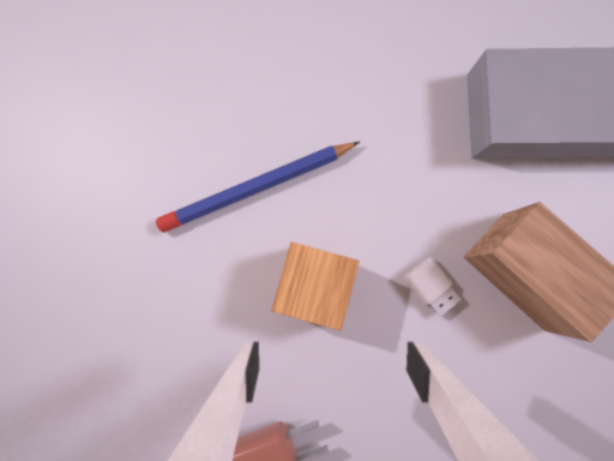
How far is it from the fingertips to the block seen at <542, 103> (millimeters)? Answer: Around 164 millimeters to the block seen at <542, 103>.
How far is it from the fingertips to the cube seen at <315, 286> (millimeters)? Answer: Around 49 millimeters to the cube seen at <315, 286>.
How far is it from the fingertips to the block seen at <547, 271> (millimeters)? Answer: Around 110 millimeters to the block seen at <547, 271>.
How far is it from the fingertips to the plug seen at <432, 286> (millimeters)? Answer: Around 89 millimeters to the plug seen at <432, 286>.
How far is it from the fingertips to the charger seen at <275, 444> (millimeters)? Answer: Around 80 millimeters to the charger seen at <275, 444>.
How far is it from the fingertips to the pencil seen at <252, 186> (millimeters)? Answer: Around 109 millimeters to the pencil seen at <252, 186>.
